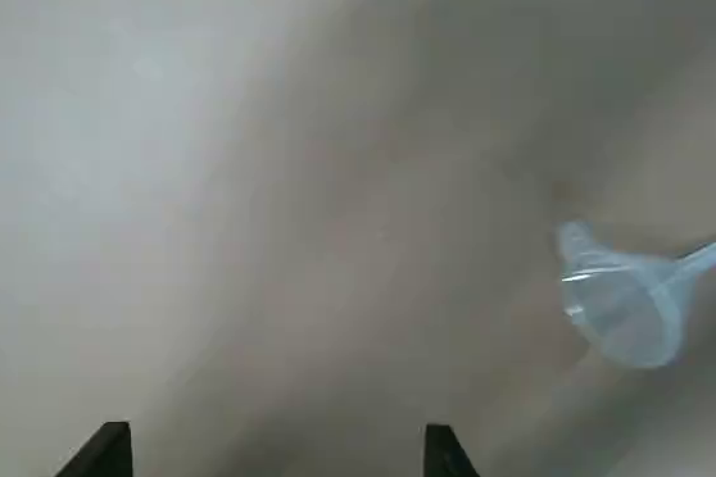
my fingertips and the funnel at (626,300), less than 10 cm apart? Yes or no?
no
